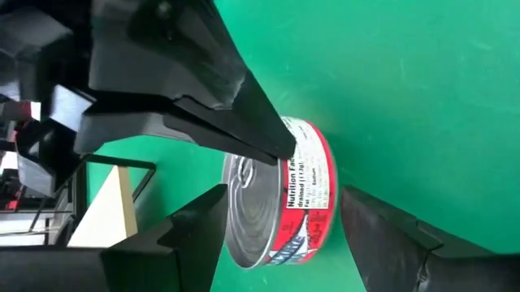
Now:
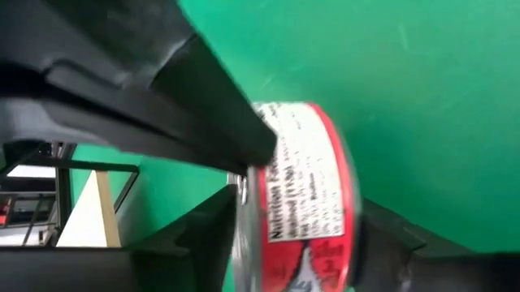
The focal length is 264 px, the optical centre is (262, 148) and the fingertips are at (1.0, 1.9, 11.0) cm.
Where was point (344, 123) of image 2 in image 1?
[346, 135]
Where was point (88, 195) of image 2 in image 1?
[110, 185]
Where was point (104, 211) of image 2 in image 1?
[124, 200]
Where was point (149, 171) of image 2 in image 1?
[165, 169]
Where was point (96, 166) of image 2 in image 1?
[116, 161]
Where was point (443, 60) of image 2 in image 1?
[433, 93]
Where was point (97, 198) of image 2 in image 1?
[118, 188]
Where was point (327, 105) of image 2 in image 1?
[334, 119]
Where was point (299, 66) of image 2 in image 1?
[312, 86]
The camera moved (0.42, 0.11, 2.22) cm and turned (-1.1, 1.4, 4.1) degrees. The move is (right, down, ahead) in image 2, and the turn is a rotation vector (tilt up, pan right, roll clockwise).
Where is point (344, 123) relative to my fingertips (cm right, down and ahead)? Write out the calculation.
In image 1: (346, 135)
Lens distortion: small
Corrected for the turn = (346, 135) rotated by (1.1, -1.4, -4.1) degrees = (338, 124)
Parallax in x = 338 - 344 = -6 px, too small to triangulate
Depth: about 13.8 cm
Right of the camera = (x - centre x) * depth / focal length = (344 - 262) * 13.8 / 264 = 4.3 cm
Down from the camera = (y - centre y) * depth / focal length = (123 - 148) * 13.8 / 264 = -1.3 cm
Offset = (right, down, depth) - fingertips = (4.3, -1.3, 13.8) - (1.0, 1.9, 11.0) = (3.3, -3.2, 2.8) cm
Would closing now pinch that exact spot? no
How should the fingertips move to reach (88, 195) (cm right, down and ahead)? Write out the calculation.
In image 1: (110, 185)
Lens distortion: small
Corrected for the turn = (110, 185) rotated by (1.1, -1.4, -4.1) degrees = (105, 191)
Parallax in x = 105 - 88 = 17 px
Pixels from centre = 105 - 262 = -157 px
Depth = (focal length * move right - pixels from centre * move ahead) / parallax = (264 * 0.42 - (-157) * 2.22) / 17 = (110.88 - (-348.54)) / 17 = 459.42 / 17 = 27.0 cm
Right of the camera: about -17.9 cm
Down from the camera: about 4.9 cm
Offset = (right, down, depth) - fingertips = (-17.9, 4.9, 27.0) - (1.0, 1.9, 11.0) = (-18.9, 3.0, 16.0) cm
Would closing now pinch that exact spot? no
